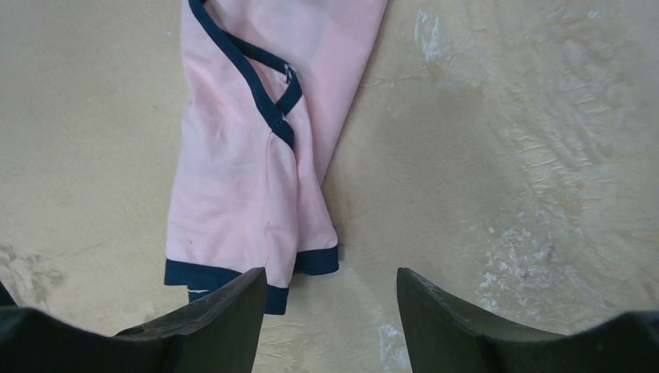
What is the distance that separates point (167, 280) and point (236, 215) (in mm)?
59

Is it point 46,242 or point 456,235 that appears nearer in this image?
point 456,235

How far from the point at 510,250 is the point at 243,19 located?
0.193 meters

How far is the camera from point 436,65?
170 mm

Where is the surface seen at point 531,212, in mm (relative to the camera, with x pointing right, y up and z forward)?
(100, -11, 172)

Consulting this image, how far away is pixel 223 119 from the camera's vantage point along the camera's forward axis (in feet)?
0.595

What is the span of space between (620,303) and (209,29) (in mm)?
251

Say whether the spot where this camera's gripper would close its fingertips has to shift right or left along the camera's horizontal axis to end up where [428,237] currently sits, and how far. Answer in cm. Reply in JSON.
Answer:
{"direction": "right", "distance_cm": 5.3}

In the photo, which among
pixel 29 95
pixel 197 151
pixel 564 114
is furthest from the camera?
pixel 29 95

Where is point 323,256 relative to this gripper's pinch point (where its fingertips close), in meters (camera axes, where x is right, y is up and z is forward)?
(-0.004, -0.001, 0.043)

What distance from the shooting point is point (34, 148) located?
23.6 cm

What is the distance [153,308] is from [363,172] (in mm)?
179

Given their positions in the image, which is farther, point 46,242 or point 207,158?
point 46,242

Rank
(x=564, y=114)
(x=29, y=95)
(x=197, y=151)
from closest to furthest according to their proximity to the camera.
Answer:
1. (x=564, y=114)
2. (x=197, y=151)
3. (x=29, y=95)

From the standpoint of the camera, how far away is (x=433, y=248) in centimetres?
18.6

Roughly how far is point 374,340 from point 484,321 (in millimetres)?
136

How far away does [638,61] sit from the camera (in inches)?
5.96

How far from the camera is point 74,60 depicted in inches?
8.51

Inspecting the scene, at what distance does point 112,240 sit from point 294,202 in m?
0.151

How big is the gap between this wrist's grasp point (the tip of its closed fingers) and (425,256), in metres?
0.067

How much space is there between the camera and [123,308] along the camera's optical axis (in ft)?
0.794

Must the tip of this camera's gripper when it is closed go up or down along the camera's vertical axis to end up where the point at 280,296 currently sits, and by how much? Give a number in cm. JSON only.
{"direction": "down", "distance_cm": 2.1}

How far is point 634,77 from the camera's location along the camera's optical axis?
0.501ft

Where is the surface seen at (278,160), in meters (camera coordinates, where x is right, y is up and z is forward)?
(-0.029, 0.015, 0.172)

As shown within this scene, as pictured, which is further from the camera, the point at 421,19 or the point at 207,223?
the point at 207,223

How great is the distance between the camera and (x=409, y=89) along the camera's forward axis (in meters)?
0.175

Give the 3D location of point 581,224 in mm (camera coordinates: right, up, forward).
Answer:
(123, -17, 167)
